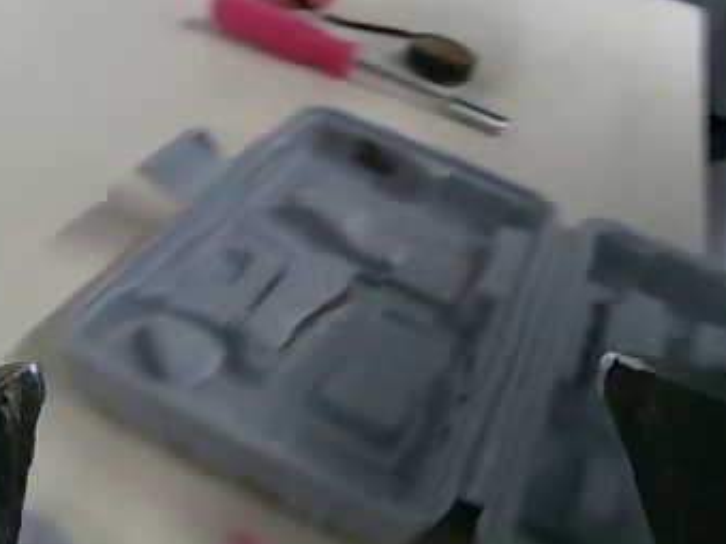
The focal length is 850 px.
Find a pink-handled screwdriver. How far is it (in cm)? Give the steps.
Position in the image: (247, 16)
Edge pixels: (213, 3), (504, 128)
Apparent size = sqrt((504 - 213)^2 + (128 - 3)^2) = 317 px
Physical size: about 17.2 cm
Distance from the camera = focal length * physical size / apparent size = 850 * 17.2 / 317 = 46.1 cm
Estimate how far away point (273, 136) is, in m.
0.346
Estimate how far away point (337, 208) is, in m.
0.319
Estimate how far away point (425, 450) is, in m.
0.230
